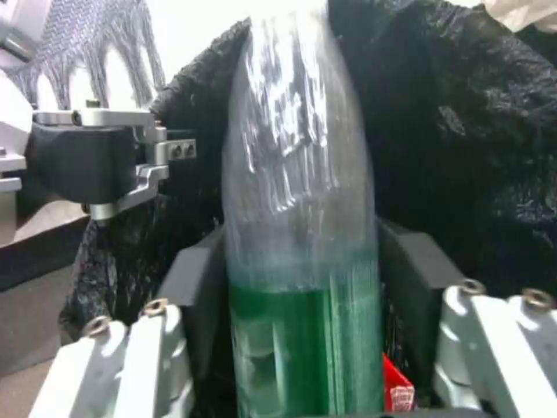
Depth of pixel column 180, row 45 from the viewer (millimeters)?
440 millimeters
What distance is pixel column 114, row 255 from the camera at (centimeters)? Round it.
17 centimeters
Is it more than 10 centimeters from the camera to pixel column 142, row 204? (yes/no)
yes
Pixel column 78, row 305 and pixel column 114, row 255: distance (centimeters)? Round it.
3 centimeters
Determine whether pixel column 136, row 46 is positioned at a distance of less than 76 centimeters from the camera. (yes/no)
yes
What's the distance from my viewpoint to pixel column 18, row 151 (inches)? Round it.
5 inches
